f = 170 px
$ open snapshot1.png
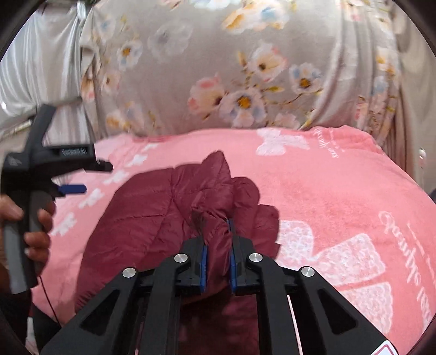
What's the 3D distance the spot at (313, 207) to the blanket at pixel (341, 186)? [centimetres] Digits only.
13.1

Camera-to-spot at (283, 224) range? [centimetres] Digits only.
27.8

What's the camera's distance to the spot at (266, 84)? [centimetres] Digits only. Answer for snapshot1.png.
63.8

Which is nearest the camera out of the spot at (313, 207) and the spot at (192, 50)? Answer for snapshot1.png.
spot at (313, 207)

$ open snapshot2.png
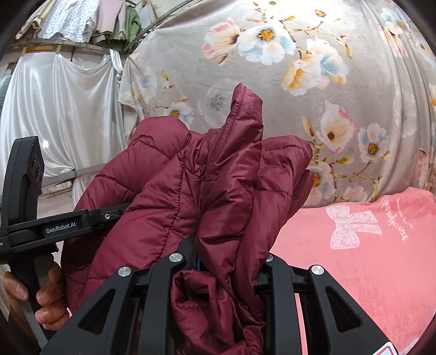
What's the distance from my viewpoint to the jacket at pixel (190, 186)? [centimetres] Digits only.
13.6

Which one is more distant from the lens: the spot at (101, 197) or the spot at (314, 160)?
spot at (314, 160)

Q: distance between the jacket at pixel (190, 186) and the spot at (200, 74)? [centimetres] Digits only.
63.5

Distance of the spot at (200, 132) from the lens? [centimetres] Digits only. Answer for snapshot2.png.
68.9

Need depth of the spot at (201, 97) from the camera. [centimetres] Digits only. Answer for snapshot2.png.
62.1

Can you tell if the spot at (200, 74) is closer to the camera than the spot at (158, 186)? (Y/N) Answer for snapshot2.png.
N

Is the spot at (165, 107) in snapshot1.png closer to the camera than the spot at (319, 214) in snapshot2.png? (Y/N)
N

